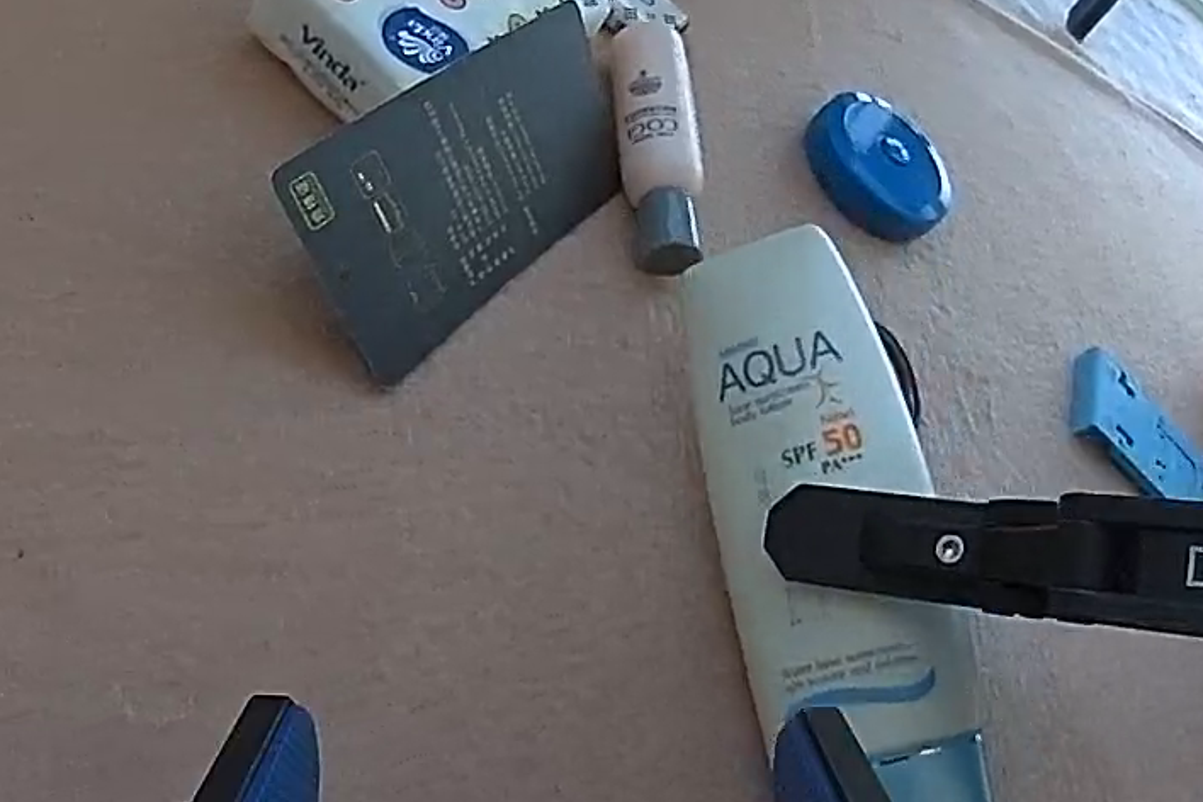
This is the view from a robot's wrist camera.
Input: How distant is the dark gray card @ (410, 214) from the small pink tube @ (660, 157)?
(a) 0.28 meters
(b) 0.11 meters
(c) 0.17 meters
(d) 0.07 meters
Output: (d)
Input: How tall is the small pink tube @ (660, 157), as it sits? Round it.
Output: 0.02 meters.
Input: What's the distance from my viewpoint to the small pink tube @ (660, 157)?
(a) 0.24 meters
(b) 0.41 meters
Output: (a)
